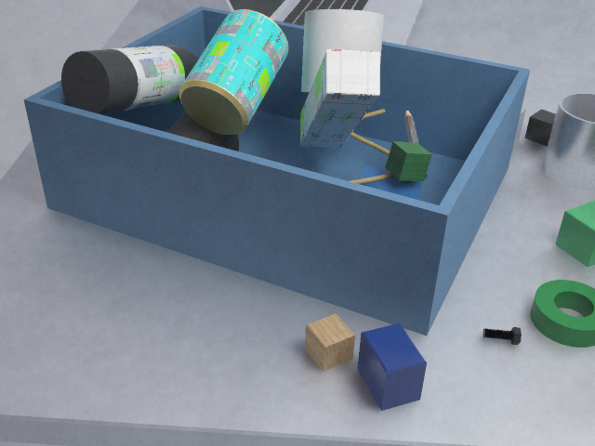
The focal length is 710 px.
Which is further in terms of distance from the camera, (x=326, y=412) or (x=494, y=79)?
(x=494, y=79)

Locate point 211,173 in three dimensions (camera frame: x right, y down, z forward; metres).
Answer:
(-0.072, -0.042, 0.596)

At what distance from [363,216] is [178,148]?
0.168 meters

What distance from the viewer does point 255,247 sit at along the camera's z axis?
61.8cm

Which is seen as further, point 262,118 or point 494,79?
point 262,118

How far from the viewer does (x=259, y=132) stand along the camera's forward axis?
2.814 ft

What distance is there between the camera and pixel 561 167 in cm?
77.4

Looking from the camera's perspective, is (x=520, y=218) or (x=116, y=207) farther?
(x=520, y=218)

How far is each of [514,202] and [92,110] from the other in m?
0.437

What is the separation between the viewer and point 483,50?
109.6 cm

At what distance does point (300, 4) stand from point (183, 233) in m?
0.694

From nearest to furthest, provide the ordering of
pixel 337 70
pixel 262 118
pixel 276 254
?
pixel 337 70, pixel 276 254, pixel 262 118

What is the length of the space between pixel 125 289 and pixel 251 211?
5.22 inches

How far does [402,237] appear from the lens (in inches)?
21.34

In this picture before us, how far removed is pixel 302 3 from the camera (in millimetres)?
1222

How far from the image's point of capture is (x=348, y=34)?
0.680 metres

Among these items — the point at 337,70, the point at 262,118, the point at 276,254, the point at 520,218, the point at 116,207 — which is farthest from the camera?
the point at 262,118

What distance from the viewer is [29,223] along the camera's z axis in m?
0.700

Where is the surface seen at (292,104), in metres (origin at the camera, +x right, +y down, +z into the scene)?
(-0.006, -0.146, 0.878)

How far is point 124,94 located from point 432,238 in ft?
1.079

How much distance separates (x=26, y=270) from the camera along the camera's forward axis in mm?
640

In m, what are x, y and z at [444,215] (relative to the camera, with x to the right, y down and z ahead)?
(0.106, -0.006, 0.515)

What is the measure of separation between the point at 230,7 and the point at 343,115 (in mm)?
473
